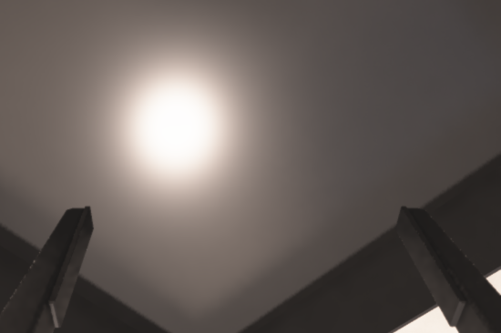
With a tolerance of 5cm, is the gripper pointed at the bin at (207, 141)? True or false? True
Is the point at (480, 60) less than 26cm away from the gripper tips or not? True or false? True
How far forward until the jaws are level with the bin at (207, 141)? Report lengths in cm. 10.4cm
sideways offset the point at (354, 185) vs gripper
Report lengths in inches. 2.6in right
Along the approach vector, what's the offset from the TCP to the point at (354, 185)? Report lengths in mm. 104mm
